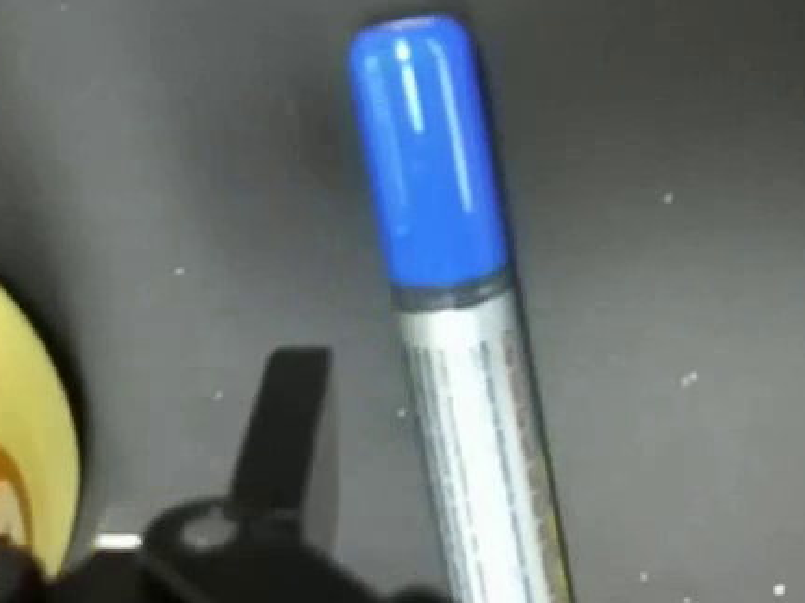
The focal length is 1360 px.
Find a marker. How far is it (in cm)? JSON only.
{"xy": [425, 153], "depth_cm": 19.3}
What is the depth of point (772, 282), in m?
0.206
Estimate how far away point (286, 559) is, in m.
0.111
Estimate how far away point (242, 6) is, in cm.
19.7
